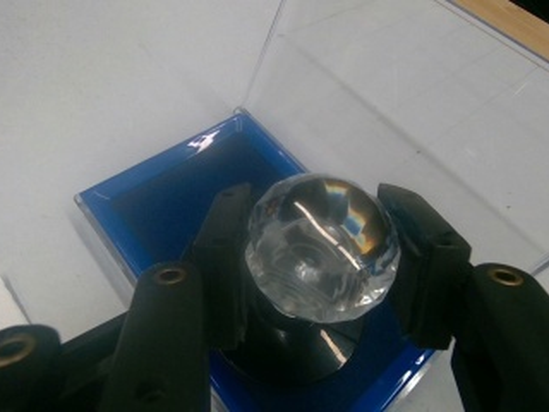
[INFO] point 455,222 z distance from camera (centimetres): 18.1
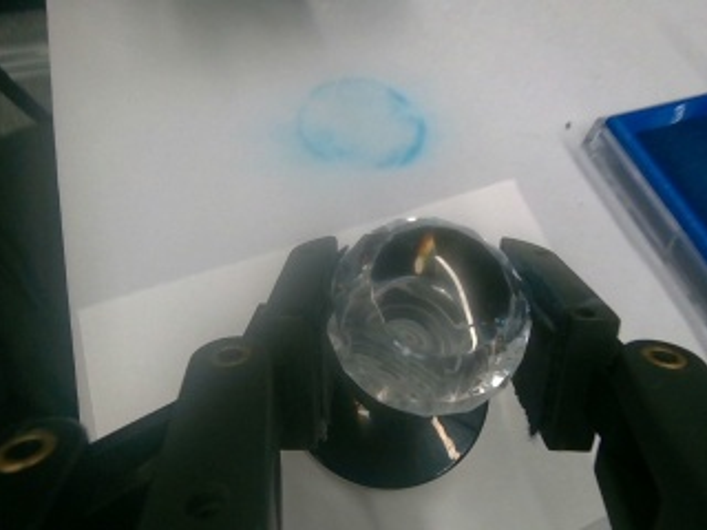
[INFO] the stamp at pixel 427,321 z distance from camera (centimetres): 8.3
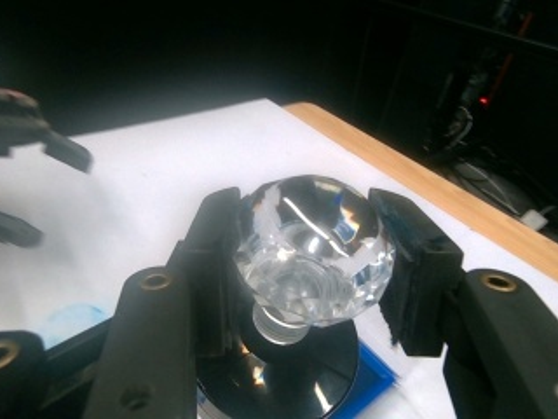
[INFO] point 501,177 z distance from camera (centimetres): 186.6
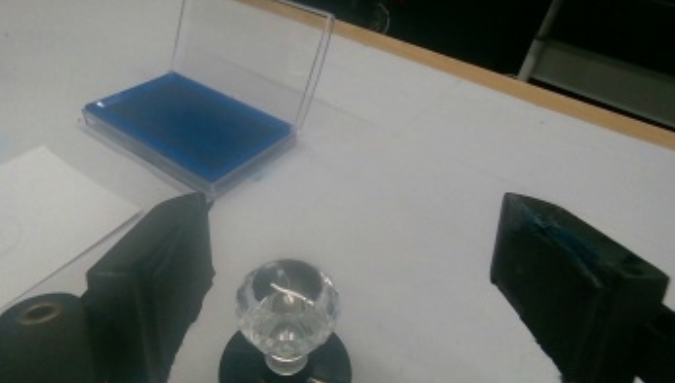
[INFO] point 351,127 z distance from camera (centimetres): 35.6
